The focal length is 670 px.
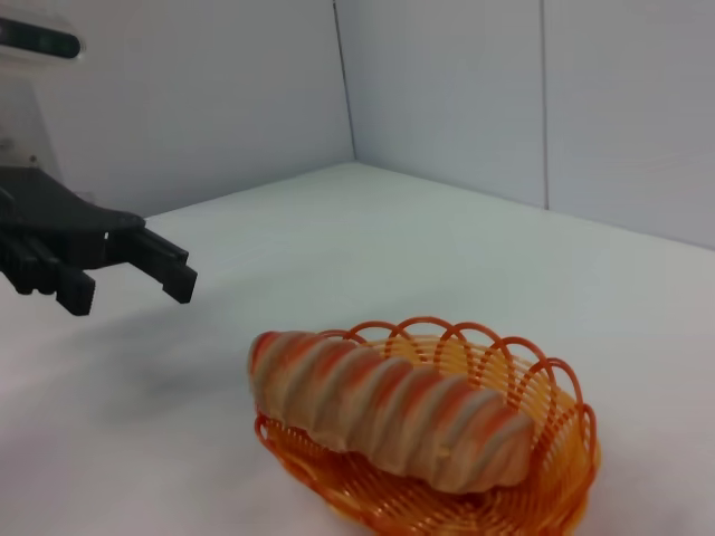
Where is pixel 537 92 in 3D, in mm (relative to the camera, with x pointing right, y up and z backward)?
(166, 171, -654)

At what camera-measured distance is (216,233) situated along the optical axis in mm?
779

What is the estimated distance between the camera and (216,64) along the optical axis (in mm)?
915

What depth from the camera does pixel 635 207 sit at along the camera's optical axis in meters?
0.596

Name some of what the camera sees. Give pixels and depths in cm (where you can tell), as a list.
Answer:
- long bread [384,408]
- tabletop [447,256]: 61.5 cm
- basket [549,436]: 32.8 cm

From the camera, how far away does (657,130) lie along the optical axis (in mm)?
551

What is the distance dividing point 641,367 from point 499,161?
1.226 feet

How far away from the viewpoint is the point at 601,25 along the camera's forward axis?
0.567 m

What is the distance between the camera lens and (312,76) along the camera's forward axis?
3.227 feet

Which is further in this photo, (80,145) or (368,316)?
(80,145)

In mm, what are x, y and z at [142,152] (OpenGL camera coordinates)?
(-295, 155, -902)

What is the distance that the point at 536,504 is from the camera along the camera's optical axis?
1.000ft

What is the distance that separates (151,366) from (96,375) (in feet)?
0.133

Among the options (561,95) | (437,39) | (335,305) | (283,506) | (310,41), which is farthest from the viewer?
(310,41)

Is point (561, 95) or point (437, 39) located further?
point (437, 39)

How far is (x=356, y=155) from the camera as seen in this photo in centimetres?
103.3

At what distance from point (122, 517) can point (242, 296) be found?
0.881 feet

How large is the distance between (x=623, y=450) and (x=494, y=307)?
17.9 centimetres
